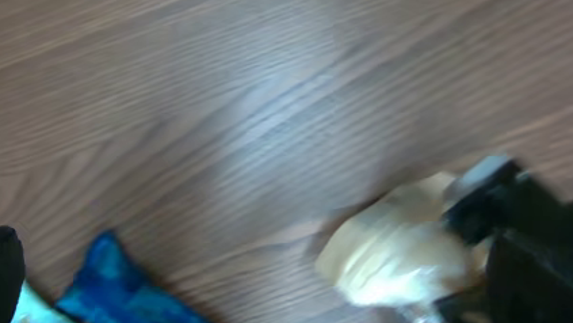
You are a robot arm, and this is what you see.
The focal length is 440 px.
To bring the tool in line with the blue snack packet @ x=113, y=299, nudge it left.
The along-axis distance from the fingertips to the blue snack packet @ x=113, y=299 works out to 146 mm.
